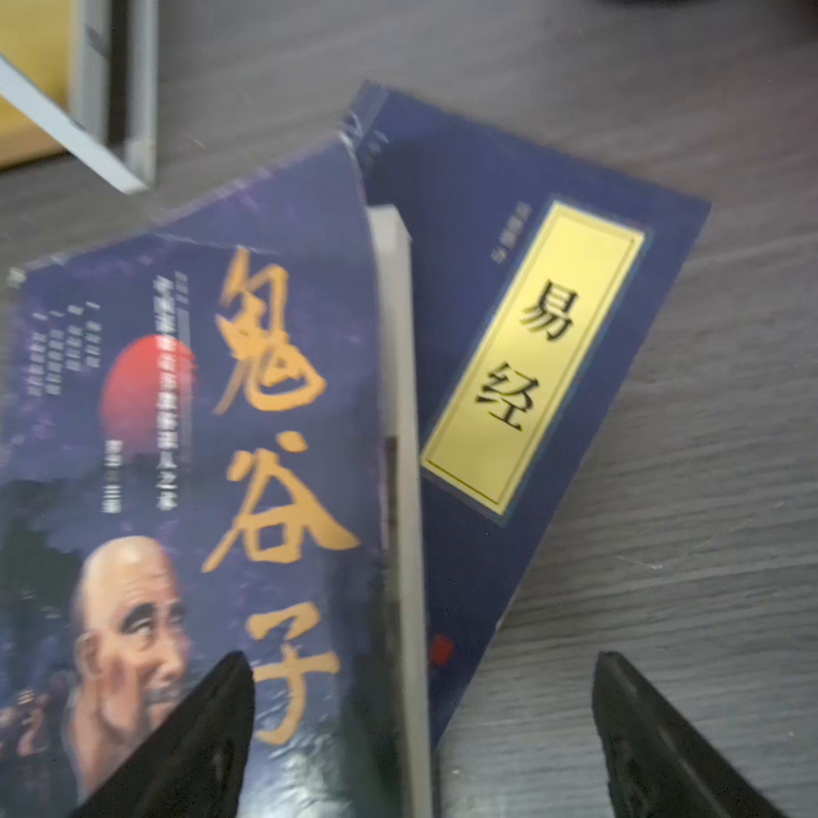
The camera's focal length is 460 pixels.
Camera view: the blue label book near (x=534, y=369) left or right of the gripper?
right

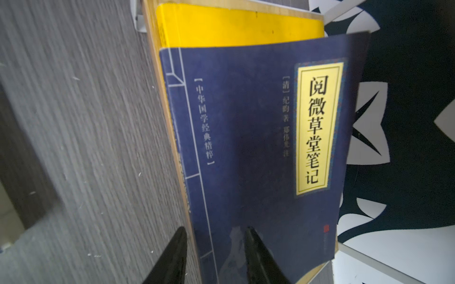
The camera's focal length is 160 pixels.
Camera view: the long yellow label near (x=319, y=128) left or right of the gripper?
right

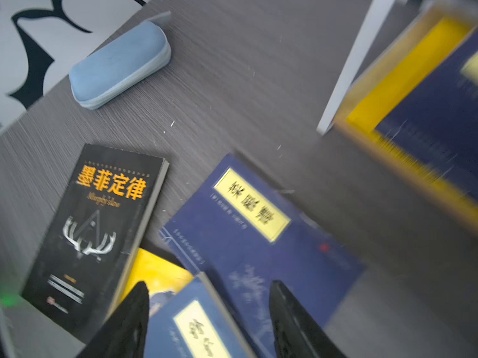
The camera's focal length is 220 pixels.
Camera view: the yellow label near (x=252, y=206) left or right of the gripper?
right

